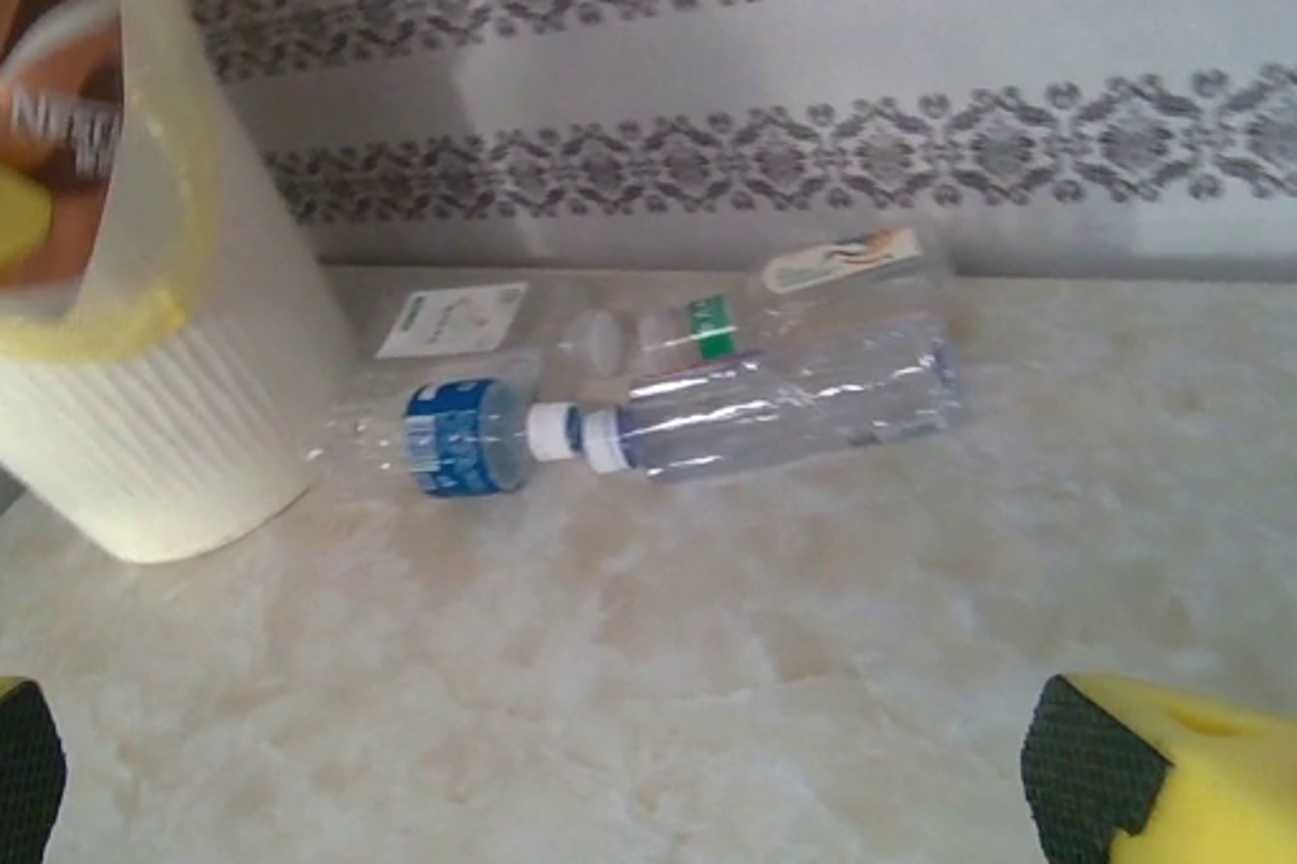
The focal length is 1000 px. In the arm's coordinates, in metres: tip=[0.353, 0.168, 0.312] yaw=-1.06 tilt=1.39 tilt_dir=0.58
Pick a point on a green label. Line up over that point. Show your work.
Green label: at (710, 320)
Where the gripper would land: below the image
Offset right in the image ≈ 0.007 m
Offset up in the image ≈ 0.380 m
Image right, in the arm's axes = (cos(yaw), sin(yaw)) = (cos(-1.06), sin(-1.06)) = (0.489, -0.872)
Image up, in the arm's axes = (-sin(yaw), cos(yaw)) = (0.872, 0.489)
Move = offset right × image right + offset up × image up = 0.007 × (0.489, -0.872) + 0.380 × (0.872, 0.489) = (0.335, 0.180) m
Target = tip + move = (0.353, 0.168) + (0.335, 0.180) = (0.688, 0.348) m
Length of the move = √(0.335² + 0.180²) = 0.380 m
Lined up to begin with (within 0.02 m)? 0.380 ≥ 0.02, so no
